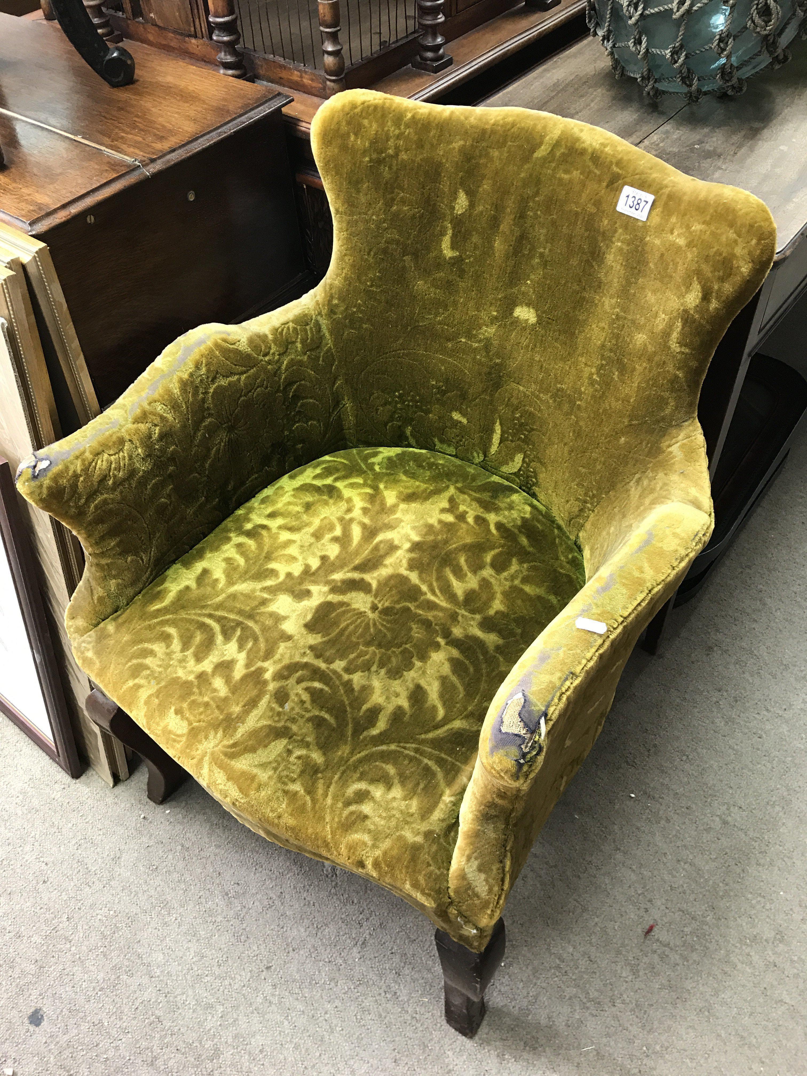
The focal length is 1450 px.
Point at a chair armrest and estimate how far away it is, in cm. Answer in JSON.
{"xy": [558, 712], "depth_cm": 126.6}
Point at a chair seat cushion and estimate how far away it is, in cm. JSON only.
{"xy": [343, 654], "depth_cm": 150.3}
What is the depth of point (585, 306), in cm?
150.9
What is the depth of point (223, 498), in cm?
163.9
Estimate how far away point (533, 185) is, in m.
1.50
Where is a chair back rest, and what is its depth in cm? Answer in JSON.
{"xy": [525, 287], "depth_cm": 154.8}
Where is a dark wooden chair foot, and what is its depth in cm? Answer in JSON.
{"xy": [138, 744], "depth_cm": 166.7}
